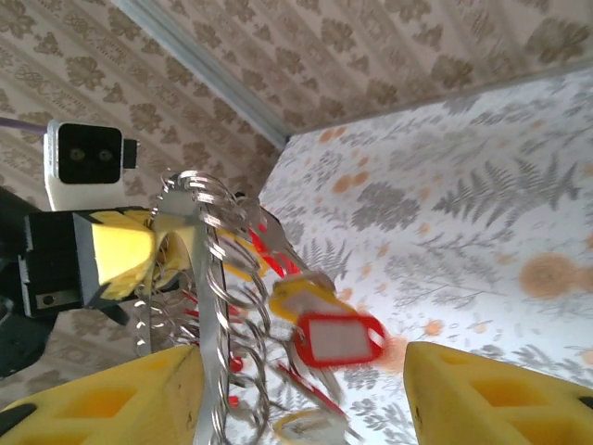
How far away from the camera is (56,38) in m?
0.682

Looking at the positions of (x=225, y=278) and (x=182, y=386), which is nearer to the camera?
(x=182, y=386)

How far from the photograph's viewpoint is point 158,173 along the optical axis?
808 millimetres

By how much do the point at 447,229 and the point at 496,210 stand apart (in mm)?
59

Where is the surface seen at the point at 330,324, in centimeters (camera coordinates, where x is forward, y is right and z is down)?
(14.1, 1.2, 4.0)

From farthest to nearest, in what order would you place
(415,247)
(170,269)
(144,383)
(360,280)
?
(360,280), (415,247), (170,269), (144,383)

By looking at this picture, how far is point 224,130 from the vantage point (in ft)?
2.938

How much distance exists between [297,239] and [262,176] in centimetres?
36.2

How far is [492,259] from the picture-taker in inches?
15.06

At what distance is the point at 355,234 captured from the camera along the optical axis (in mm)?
556

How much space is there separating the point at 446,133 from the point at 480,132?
0.054 m

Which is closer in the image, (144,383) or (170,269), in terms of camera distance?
(144,383)

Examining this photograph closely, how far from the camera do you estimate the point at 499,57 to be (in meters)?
0.505

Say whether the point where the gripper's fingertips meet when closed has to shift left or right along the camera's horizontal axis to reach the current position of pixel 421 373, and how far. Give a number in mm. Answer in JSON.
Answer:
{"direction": "right", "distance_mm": 26}

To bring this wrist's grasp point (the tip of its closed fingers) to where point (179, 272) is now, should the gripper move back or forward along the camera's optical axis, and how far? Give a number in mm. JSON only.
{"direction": "forward", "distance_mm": 143}

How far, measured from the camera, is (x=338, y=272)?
537 mm

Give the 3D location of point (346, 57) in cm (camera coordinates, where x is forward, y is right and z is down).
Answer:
(63.8, 8.5, -29.3)

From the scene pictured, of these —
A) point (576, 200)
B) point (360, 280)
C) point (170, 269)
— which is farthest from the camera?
point (360, 280)

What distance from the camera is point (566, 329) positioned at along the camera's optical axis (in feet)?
1.000

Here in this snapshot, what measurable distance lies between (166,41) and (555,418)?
0.911m

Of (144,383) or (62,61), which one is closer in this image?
(144,383)

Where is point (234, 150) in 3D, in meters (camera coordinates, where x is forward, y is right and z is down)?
(0.916, -0.163, -0.181)

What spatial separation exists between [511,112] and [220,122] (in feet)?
2.099

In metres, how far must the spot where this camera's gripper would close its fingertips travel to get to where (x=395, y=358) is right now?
0.344

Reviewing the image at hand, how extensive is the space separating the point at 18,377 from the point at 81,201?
641 millimetres

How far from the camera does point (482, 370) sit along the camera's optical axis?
0.237 ft

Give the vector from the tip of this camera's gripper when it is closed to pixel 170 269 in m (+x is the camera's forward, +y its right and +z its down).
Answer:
(0.131, -0.081, -0.006)
